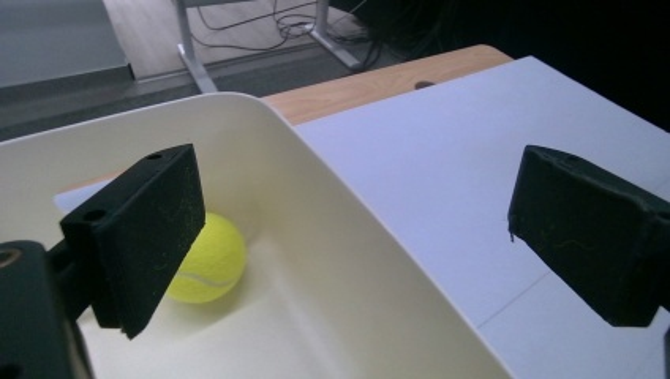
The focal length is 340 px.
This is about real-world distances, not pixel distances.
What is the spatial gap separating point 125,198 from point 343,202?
5.25 inches

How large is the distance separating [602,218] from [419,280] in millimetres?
104

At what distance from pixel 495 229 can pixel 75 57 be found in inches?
68.81

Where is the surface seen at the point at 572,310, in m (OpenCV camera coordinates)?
(0.214, 0.108, 0.305)

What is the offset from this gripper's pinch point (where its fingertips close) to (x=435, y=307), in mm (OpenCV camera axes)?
(42, 60, 52)

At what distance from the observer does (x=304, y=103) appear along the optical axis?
1.651 ft

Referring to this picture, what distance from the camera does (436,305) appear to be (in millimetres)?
158

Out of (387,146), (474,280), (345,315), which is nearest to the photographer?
(345,315)

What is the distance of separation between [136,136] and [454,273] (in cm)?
27.7

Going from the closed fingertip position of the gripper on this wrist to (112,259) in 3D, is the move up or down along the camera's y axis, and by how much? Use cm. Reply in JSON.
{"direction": "down", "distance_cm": 1.7}

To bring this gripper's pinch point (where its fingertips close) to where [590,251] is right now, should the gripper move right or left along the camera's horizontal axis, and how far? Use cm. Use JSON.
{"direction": "right", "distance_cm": 4.8}

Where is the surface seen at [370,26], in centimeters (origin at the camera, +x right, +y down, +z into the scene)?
(22.5, -102.9, 214.7)

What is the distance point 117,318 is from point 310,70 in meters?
1.897

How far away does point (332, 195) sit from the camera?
197 mm

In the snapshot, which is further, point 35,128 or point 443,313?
point 35,128

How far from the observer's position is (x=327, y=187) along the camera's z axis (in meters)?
0.197

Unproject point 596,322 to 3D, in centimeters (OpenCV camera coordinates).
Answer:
(23.1, 11.8, 30.1)

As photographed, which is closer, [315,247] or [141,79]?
[315,247]

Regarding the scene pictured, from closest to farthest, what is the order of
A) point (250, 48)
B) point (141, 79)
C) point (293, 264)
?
point (293, 264)
point (141, 79)
point (250, 48)

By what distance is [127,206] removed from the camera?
64 mm

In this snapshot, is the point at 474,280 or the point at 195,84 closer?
the point at 474,280

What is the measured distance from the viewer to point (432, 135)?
17.90 inches

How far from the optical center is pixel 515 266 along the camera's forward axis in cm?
33.1

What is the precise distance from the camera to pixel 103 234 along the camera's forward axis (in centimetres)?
5.8

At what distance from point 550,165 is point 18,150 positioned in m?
0.232

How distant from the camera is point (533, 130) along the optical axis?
49.2 centimetres

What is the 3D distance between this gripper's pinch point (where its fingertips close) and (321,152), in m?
0.300
